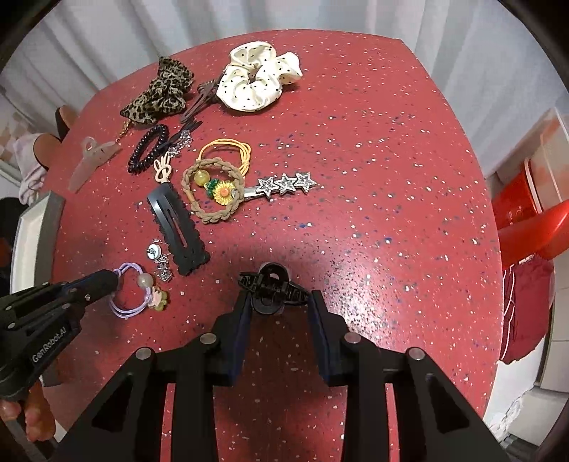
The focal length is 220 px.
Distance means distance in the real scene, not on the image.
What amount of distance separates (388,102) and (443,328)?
8.99 inches

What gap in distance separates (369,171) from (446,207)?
7.7 cm

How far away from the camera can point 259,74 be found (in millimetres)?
172

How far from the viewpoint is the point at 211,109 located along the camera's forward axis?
0.204 m

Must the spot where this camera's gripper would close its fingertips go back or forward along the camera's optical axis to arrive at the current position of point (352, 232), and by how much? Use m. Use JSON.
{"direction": "forward", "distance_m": 0.020}

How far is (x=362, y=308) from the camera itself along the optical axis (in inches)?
5.31

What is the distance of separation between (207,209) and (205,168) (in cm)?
4.1

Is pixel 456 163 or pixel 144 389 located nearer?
pixel 144 389

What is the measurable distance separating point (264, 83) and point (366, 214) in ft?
0.534

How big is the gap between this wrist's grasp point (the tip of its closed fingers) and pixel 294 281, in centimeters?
2.1

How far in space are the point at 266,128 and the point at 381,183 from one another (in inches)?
4.47

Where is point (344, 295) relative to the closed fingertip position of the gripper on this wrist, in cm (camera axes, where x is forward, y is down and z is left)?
(1.0, -0.1, -4.2)

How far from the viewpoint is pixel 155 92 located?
18.4 cm

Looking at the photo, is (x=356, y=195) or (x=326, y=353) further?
(x=356, y=195)

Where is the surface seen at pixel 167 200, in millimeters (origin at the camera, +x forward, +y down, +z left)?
(163, -35, 92)

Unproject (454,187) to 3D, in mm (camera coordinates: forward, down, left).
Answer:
(149, -51, -162)

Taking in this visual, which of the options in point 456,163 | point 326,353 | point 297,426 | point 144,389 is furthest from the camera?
point 456,163

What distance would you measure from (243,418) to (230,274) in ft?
0.365

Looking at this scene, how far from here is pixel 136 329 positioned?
14.9 centimetres

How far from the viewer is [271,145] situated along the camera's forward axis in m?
0.178

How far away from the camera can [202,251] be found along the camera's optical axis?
0.505 ft

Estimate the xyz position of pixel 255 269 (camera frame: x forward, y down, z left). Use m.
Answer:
(0.151, 0.018, 0.016)

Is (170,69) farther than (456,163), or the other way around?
(170,69)

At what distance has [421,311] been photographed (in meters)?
0.129

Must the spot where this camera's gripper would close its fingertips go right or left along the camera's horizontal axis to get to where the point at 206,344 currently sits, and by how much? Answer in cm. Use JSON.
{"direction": "left", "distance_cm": 2.7}

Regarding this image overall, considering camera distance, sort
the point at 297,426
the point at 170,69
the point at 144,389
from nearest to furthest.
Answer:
the point at 144,389
the point at 297,426
the point at 170,69

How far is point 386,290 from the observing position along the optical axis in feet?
0.446
